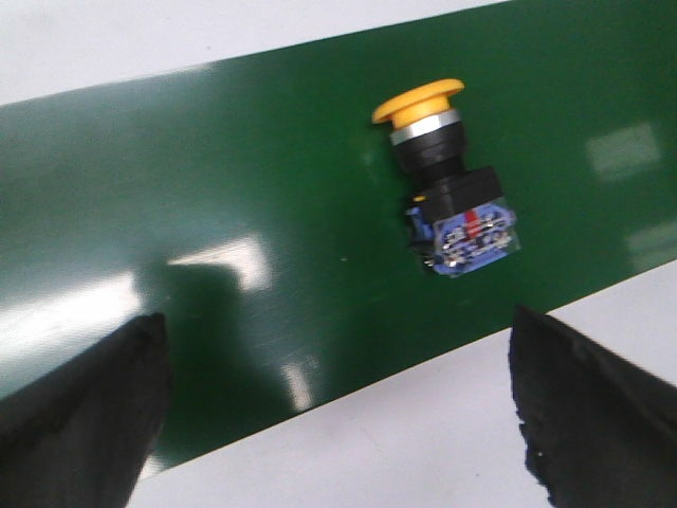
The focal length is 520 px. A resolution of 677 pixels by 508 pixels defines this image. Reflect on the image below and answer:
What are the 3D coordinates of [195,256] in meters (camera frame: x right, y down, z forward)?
(-0.058, 0.011, 0.211)

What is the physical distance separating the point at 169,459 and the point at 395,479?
0.123 metres

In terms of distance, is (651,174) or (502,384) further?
(502,384)

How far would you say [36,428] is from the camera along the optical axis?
65 mm

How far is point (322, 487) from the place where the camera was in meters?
0.260

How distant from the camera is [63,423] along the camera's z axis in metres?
0.070

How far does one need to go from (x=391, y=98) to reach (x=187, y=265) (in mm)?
115

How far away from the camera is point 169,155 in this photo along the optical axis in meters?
0.212

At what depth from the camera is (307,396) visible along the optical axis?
0.713 feet

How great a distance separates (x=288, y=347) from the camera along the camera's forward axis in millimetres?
217

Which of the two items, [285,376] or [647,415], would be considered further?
[285,376]

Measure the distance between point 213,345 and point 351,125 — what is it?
0.364ft

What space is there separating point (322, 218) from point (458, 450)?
0.151 m

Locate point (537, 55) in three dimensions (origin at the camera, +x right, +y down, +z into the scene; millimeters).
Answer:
(90, -79, 236)

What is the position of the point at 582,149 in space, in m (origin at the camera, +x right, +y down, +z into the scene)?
(0.112, -0.037, 0.240)

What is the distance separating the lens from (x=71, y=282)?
0.198m

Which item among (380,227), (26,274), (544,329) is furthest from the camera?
(380,227)

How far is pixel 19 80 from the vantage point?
237 mm

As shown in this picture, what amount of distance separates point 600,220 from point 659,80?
80 mm

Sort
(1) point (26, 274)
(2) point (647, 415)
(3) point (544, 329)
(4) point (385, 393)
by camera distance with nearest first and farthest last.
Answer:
1. (2) point (647, 415)
2. (3) point (544, 329)
3. (1) point (26, 274)
4. (4) point (385, 393)

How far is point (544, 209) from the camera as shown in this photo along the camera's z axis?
23.1cm

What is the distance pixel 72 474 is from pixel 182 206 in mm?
148

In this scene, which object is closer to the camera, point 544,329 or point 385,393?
point 544,329
